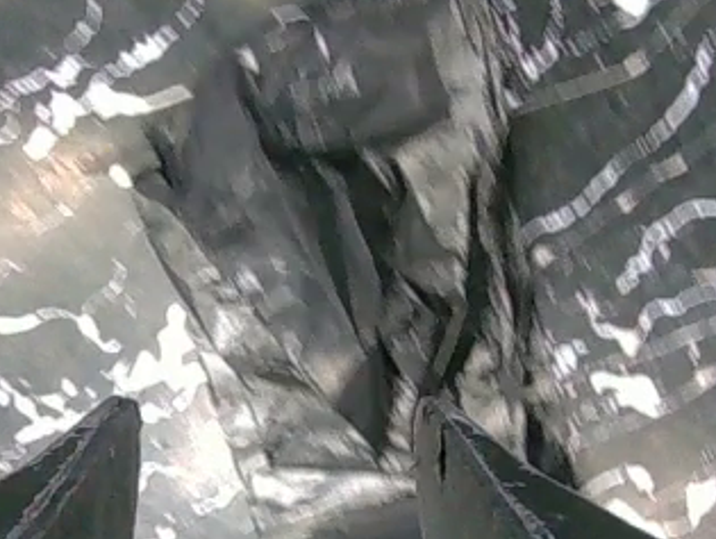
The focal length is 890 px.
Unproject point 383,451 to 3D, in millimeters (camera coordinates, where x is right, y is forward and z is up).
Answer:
(9, 316, -65)

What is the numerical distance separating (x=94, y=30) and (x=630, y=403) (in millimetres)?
222

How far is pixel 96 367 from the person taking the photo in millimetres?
327

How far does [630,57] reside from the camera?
283 mm

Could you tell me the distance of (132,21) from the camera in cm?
30.3

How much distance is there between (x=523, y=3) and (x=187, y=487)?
0.207 m

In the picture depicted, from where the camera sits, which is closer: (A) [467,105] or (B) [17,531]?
(B) [17,531]

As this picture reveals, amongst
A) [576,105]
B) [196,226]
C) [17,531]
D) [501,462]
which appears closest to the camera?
[17,531]

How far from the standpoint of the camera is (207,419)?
12.76 inches

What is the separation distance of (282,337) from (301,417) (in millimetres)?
31

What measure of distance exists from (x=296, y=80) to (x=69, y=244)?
0.337 feet

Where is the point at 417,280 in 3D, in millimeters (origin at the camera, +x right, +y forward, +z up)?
(20, 304, -4)

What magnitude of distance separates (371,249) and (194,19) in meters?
0.098

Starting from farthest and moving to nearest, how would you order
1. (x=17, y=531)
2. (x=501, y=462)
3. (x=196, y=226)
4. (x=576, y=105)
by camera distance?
(x=196, y=226) > (x=576, y=105) > (x=501, y=462) > (x=17, y=531)

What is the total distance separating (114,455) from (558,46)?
0.213 m

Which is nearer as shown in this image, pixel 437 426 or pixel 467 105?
pixel 437 426

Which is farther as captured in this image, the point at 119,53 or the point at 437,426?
the point at 119,53

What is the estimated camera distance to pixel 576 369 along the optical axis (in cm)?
30.2

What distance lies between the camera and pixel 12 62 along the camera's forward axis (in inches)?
12.27

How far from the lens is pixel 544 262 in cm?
29.7

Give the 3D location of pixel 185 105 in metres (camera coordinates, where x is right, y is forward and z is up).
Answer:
(-0.060, 0.305, 0.056)

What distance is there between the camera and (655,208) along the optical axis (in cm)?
29.0

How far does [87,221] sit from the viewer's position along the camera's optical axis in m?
0.318
